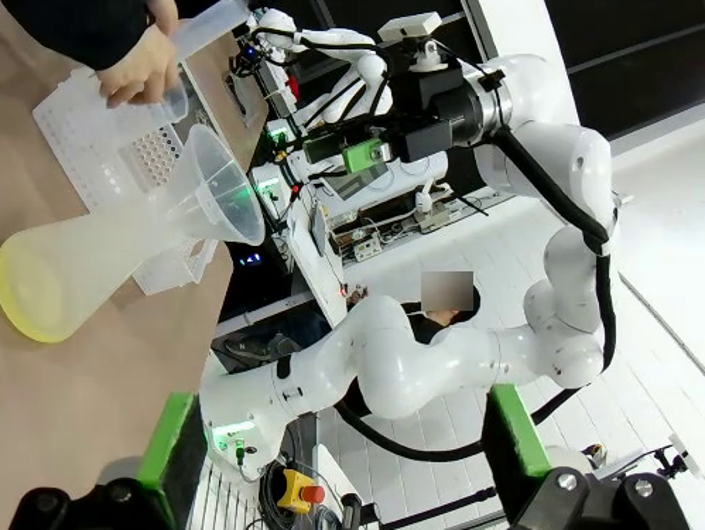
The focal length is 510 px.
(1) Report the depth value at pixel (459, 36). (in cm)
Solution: around 466.6 cm
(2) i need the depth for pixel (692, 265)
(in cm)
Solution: around 324.1 cm
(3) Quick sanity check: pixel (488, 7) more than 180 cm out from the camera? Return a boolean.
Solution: true
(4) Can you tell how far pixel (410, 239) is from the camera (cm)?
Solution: around 525.7 cm
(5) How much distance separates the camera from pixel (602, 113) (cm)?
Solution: around 485.1 cm
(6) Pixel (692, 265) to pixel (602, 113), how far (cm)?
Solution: around 228.2 cm
